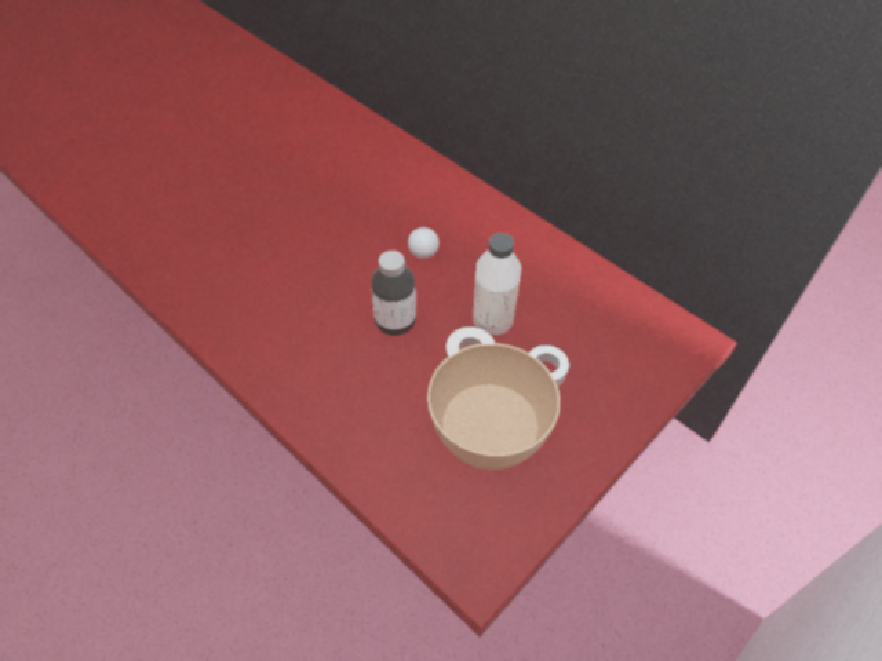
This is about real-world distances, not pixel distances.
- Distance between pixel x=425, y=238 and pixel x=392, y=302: 14.5 cm
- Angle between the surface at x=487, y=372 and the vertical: 18°
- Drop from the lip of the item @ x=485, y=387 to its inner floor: 6.3 cm
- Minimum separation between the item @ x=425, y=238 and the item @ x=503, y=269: 10.2 cm
